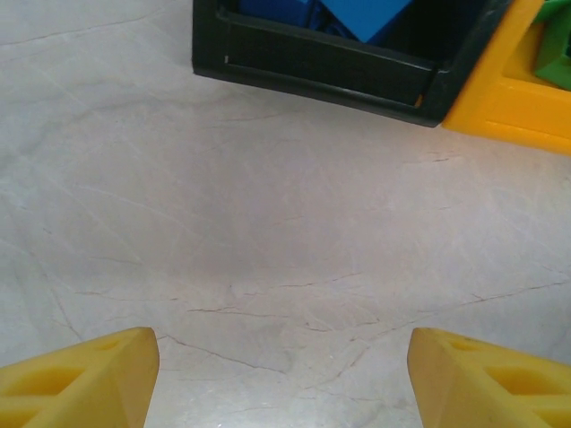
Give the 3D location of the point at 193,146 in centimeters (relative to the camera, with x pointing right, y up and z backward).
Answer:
(-4.7, 3.5, -18.0)

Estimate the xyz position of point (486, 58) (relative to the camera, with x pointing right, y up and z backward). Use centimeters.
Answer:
(8.5, 6.6, -14.9)

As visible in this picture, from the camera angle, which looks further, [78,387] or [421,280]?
[421,280]

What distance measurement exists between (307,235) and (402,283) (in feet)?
0.187

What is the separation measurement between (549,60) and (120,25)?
0.781 feet

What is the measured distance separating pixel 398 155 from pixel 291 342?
0.115 m

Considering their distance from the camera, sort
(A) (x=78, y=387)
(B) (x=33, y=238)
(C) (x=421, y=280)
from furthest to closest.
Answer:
(C) (x=421, y=280) → (B) (x=33, y=238) → (A) (x=78, y=387)

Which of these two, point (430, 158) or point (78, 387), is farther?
point (430, 158)

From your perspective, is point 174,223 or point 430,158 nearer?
point 174,223

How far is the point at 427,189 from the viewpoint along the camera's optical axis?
19.6cm

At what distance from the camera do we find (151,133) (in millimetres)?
178

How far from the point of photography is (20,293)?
6.29 inches

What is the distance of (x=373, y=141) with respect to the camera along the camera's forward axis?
0.195 metres

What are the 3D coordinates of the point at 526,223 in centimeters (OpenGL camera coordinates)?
(13.9, -0.6, -20.2)

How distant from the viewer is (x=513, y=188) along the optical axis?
0.204 meters

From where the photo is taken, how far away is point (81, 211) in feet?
0.552

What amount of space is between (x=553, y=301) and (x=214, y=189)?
0.198 meters

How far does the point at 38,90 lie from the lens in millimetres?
173

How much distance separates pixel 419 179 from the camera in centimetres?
19.6

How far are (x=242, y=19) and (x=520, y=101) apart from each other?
131 millimetres

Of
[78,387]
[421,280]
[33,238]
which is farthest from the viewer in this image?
[421,280]

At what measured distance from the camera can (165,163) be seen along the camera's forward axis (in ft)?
0.581

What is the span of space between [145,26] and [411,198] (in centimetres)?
17.1
